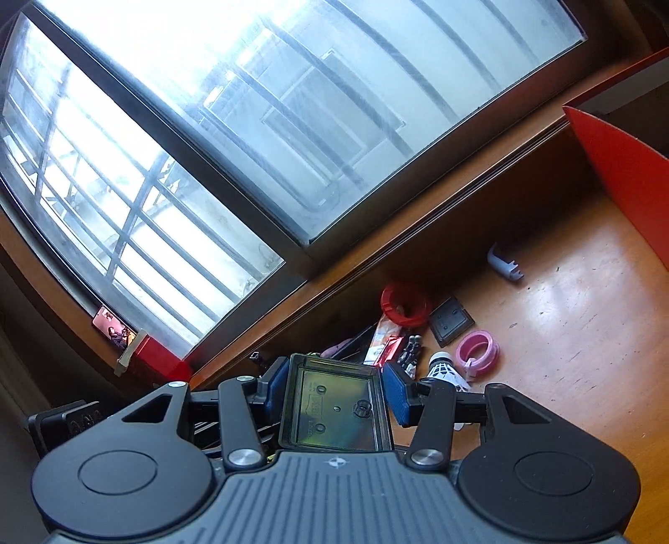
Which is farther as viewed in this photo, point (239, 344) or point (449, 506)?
point (239, 344)

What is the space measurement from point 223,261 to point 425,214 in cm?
56.1

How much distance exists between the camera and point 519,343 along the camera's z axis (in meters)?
0.258

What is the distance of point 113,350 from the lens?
79.3 centimetres

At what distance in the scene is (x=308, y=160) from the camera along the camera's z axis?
59.0 cm

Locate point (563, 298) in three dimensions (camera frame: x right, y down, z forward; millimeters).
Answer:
(217, 6, 244)

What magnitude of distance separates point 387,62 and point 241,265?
0.579m

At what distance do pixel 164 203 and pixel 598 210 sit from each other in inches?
34.51

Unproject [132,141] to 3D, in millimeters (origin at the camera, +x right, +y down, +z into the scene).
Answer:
(-519, -379, 590)

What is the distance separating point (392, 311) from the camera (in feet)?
1.286

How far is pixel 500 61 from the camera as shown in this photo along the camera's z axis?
0.405m

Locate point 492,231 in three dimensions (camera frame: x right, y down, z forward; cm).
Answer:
(19.6, -7.8, 35.7)

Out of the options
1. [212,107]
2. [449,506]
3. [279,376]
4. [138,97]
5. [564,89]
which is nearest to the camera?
[449,506]

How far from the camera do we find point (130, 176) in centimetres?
65.2

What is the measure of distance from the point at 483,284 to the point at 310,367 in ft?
0.983

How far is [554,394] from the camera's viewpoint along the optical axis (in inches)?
7.64

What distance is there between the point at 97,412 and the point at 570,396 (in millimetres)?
373

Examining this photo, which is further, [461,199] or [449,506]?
[461,199]

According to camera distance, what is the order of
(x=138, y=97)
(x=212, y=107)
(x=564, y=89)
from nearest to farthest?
(x=564, y=89) < (x=138, y=97) < (x=212, y=107)

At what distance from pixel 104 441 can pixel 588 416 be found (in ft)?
0.864

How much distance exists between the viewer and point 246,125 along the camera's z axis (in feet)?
1.827

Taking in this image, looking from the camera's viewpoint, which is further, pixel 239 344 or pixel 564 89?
pixel 239 344

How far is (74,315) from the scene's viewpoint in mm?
720
